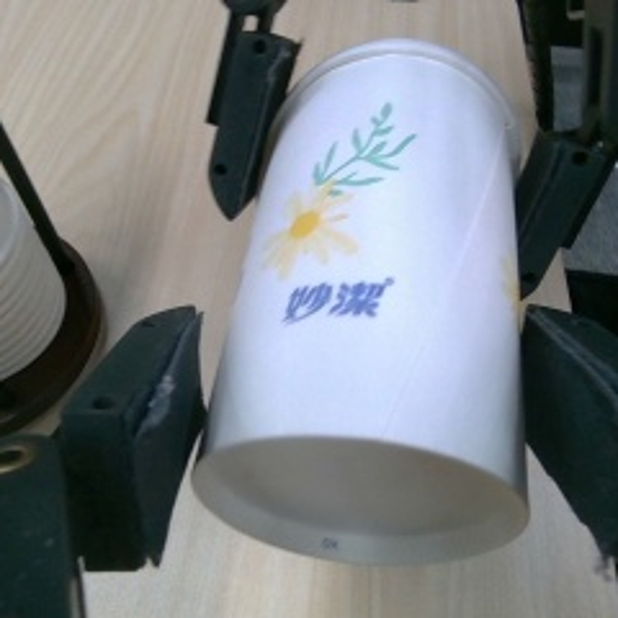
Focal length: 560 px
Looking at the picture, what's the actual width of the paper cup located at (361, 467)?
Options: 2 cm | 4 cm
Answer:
4 cm
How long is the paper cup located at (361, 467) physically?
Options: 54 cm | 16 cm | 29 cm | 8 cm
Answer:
8 cm
